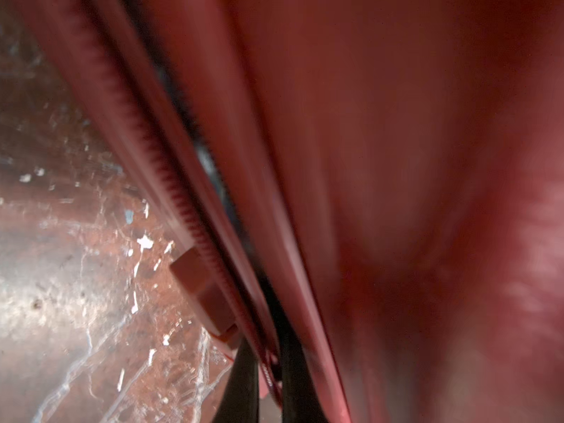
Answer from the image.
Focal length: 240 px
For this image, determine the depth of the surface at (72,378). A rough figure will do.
6 in
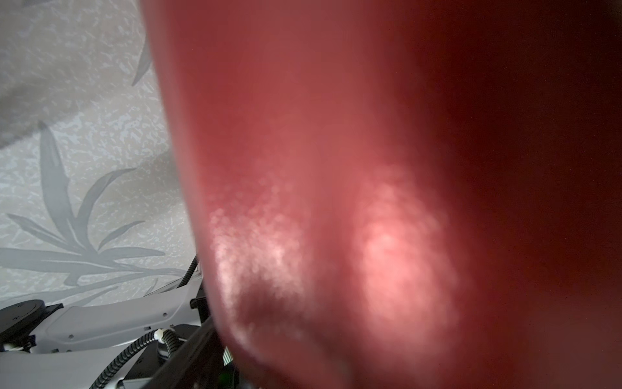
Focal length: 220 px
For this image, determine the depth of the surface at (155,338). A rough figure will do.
9 in
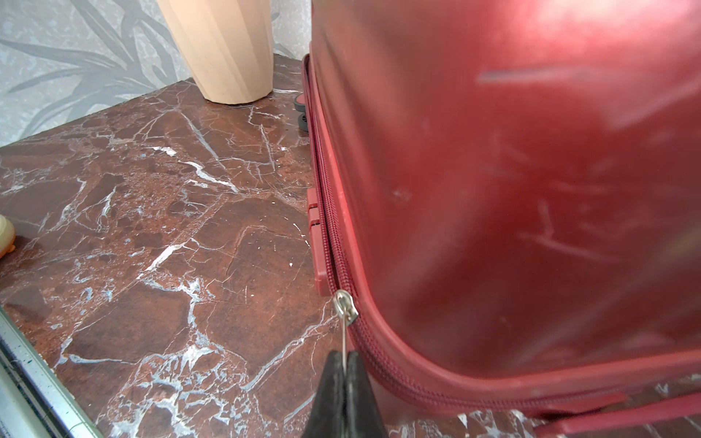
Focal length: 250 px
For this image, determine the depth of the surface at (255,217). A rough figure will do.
13 in
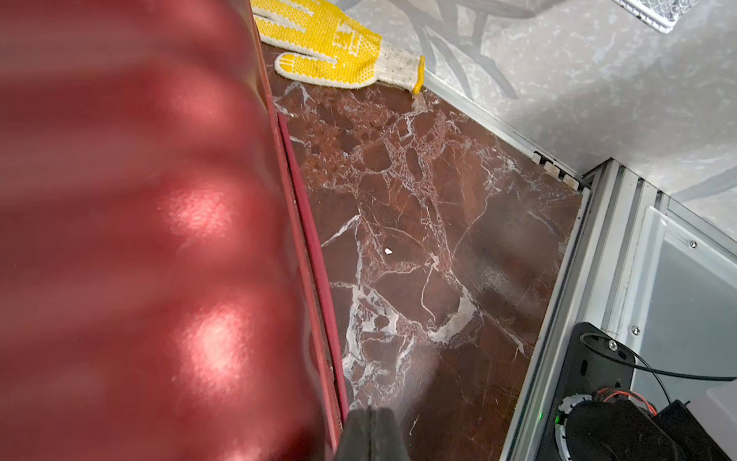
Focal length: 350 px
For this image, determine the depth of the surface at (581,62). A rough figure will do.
16 in
